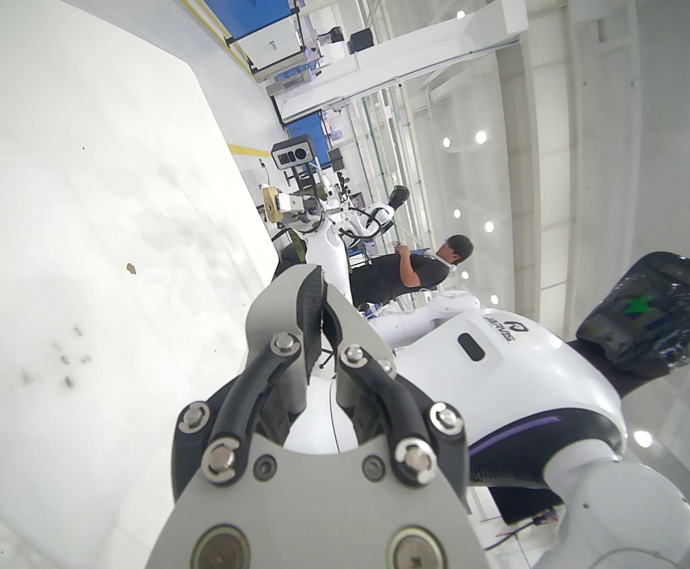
Q: Give me the depth of the spot at column 371, row 141. Reply in plain English.
A: 18.4 feet, roughly.
Q: Say the depth of the spot at column 273, row 203. Reply in plain English.
A: Maybe 1.1 feet.
Q: Estimate depth: the spot at column 426, row 94. Reply in plain English.
A: About 15.8 feet.
Q: The spot at column 129, row 194 or the spot at column 412, row 230, which one's closer? Reply in plain English.
A: Going with the spot at column 129, row 194.
Q: Does the spot at column 519, row 251 or the spot at column 425, row 151 sit farther from the camera? Reply in plain English.
A: I think the spot at column 425, row 151.
Q: Length of the straight line joining the spot at column 273, row 203 and the spot at column 426, row 94? Reply in plain English.
A: My estimate is 20.1 feet.
